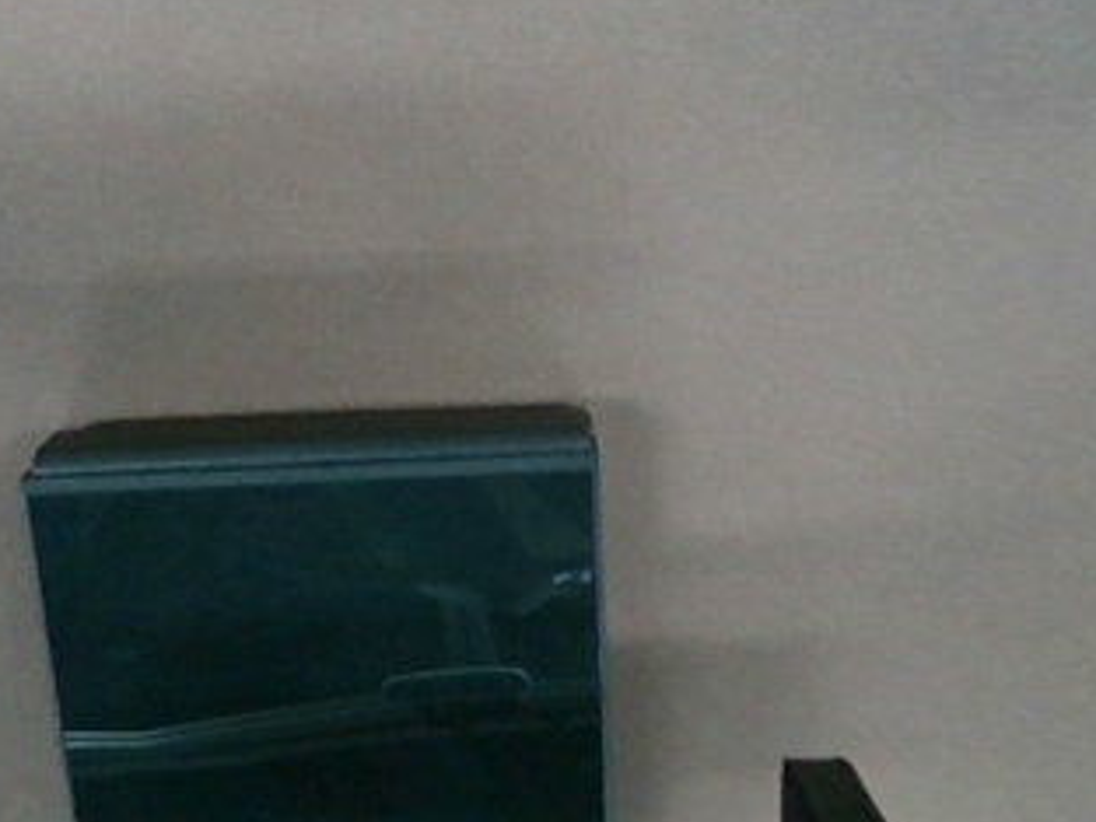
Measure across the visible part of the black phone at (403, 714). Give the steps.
Physical size ~ 6.8 cm
Edge pixels: (61, 725), (600, 708)
Size in the image = sqrt((600 - 61)**2 + (725 - 708)**2) = 539 px
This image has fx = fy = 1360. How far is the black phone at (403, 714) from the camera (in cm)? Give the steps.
Depth = focal length * physical size / size in the image = 1360 * 6.8 / 539 = 17.2 cm
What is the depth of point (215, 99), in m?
0.169
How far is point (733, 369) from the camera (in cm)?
17.5
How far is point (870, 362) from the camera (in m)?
0.174
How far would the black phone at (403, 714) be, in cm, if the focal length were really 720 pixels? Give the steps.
Depth = focal length * physical size / size in the image = 720 * 6.8 / 539 = 9.1 cm
